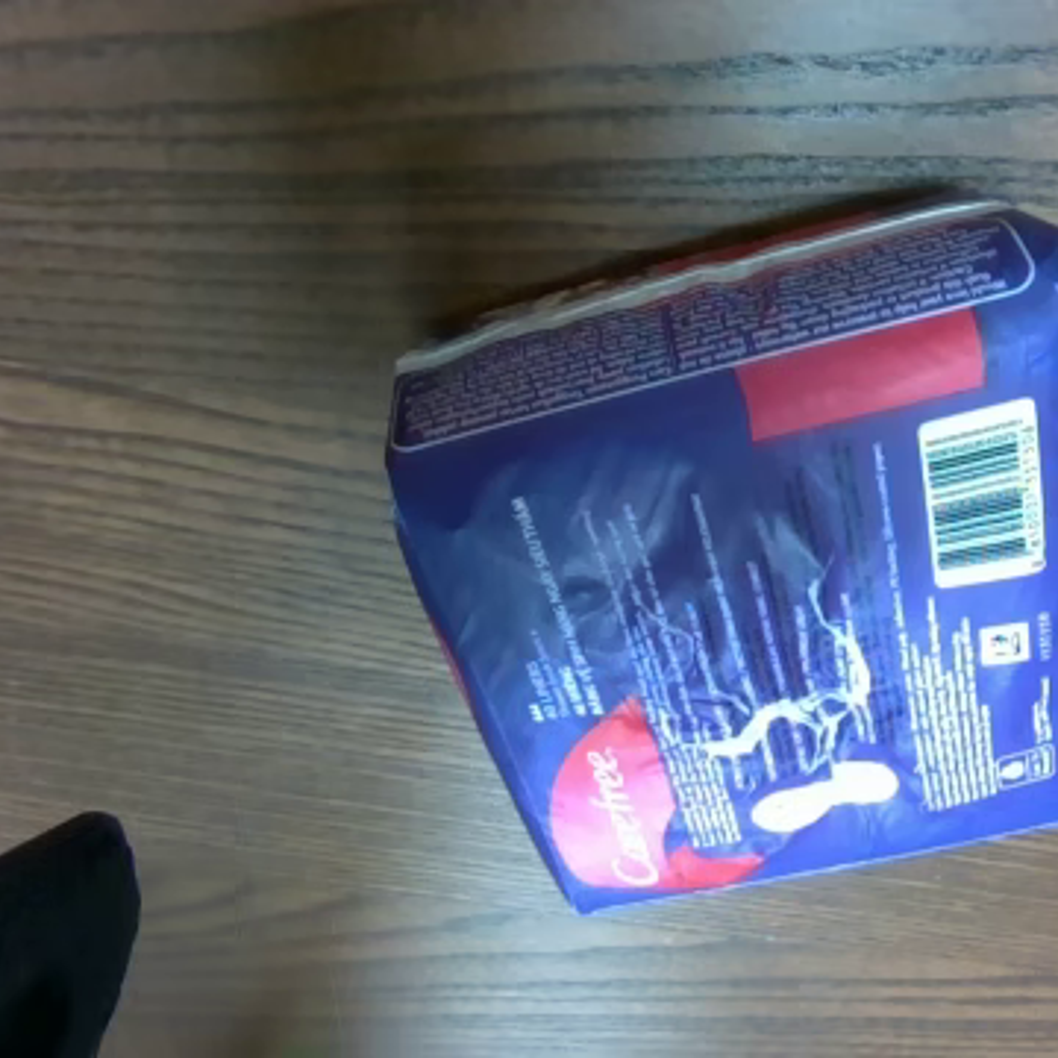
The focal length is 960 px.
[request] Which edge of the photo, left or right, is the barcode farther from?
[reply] left
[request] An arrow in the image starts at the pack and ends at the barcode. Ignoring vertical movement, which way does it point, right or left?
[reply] right
